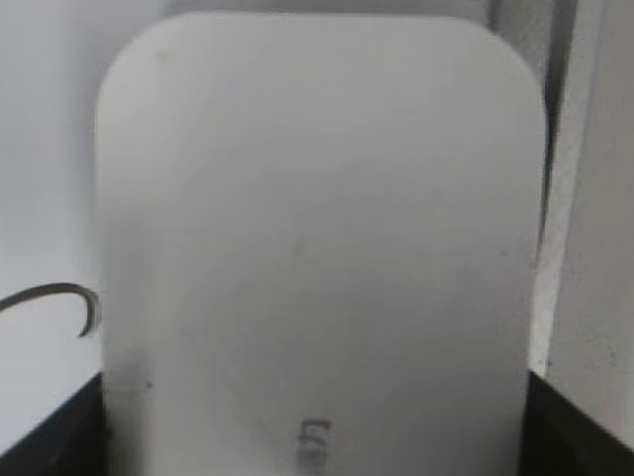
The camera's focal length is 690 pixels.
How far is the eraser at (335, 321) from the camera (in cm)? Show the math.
Actual span ≈ 6.0 cm
Edges: (104, 321), (527, 321)
Span in pixels = 527 - 104 = 423 px
Depth = focal length * actual span / span in pixels = 690 * 6.0 / 423 = 9.8 cm
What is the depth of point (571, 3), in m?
0.12
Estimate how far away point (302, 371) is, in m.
0.10
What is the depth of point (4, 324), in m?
0.15
